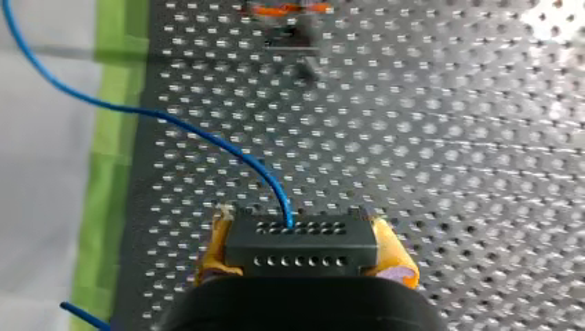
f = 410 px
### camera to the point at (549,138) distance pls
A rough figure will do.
13 inches.

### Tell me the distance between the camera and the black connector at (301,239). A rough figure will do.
4 inches.

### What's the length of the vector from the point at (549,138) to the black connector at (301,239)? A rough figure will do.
11 inches.

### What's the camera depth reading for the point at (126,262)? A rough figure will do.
15 inches.

